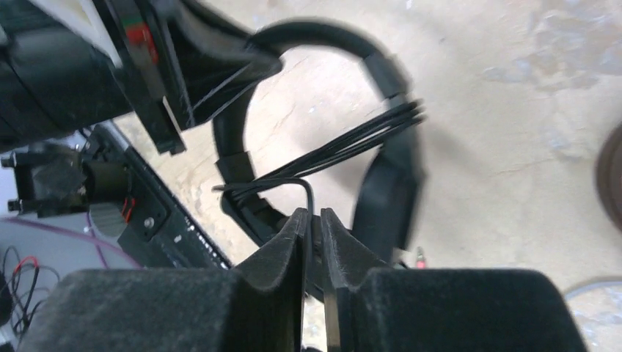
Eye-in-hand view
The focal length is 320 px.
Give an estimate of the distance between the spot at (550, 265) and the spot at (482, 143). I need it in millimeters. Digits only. 131
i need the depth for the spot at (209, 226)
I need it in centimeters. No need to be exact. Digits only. 44
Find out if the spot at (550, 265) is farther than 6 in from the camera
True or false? true
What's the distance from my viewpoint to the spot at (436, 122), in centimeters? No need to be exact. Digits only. 33
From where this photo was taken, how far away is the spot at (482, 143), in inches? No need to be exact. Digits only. 12
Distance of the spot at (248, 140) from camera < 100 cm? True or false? true
